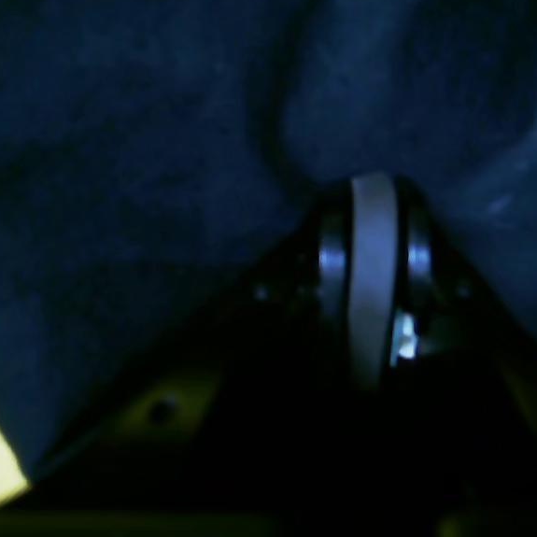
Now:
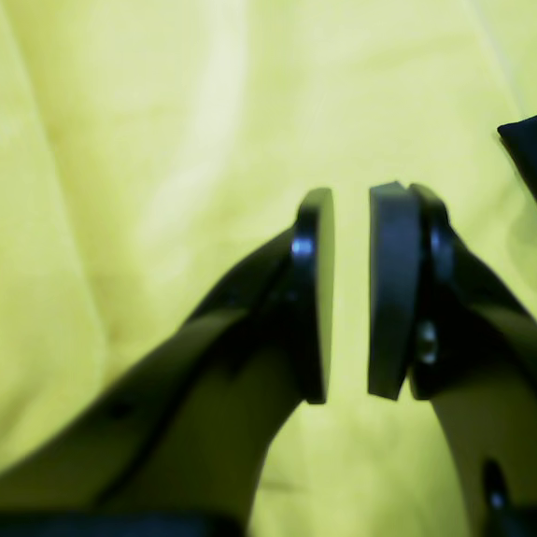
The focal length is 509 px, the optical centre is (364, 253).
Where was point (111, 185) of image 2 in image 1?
out of view
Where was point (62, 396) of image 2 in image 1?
out of view
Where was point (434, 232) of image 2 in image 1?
on the gripper
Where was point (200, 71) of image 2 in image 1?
out of view
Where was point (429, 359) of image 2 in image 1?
on the gripper
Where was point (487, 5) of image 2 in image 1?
out of view
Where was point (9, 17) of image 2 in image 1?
out of view
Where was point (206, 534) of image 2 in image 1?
on the gripper
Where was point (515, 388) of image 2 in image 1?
on the gripper
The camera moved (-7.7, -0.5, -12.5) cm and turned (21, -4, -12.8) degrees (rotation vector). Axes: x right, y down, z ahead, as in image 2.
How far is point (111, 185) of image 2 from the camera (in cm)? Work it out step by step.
Same point in image 1: out of view, so can't triangulate
Estimated depth ≈ 20.9 cm
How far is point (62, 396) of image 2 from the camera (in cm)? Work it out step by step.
Same point in image 1: out of view, so can't triangulate
Estimated depth ≈ 18.4 cm
